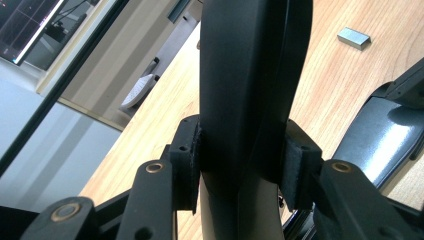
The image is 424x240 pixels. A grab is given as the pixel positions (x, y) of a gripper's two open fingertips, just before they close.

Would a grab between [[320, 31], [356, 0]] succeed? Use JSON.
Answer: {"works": false, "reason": "misses"}

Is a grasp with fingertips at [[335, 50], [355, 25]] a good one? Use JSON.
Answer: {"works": true}

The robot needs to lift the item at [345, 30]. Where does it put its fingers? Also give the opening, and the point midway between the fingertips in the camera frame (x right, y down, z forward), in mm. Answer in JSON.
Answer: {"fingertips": [[341, 51], [367, 28]], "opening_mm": 36, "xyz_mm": [163, -92, 248]}

